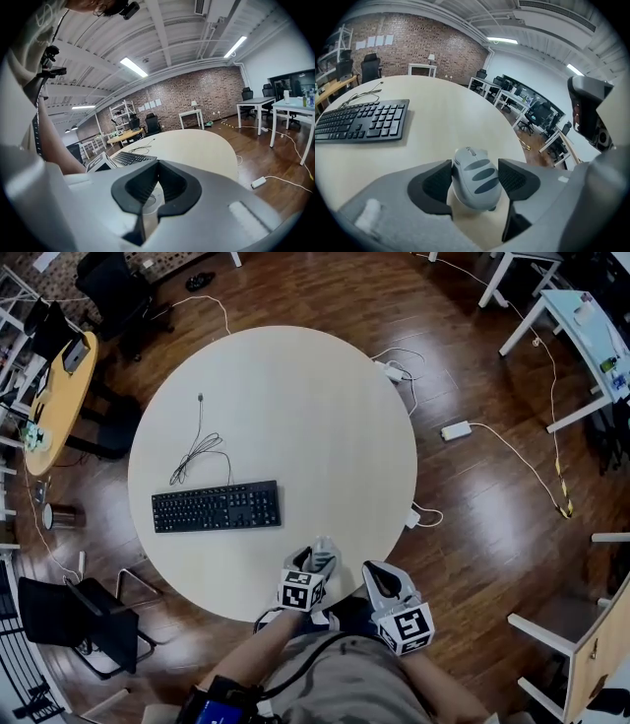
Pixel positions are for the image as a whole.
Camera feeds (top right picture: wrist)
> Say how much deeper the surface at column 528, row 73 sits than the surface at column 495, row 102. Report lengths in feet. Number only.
1.9
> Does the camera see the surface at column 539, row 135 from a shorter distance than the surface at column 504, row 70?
yes
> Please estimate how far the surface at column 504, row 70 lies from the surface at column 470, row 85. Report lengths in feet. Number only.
7.3
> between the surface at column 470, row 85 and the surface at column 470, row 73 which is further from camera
surface at column 470, row 73
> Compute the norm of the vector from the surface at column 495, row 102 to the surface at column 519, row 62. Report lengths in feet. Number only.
9.3
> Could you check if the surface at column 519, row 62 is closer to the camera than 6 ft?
no
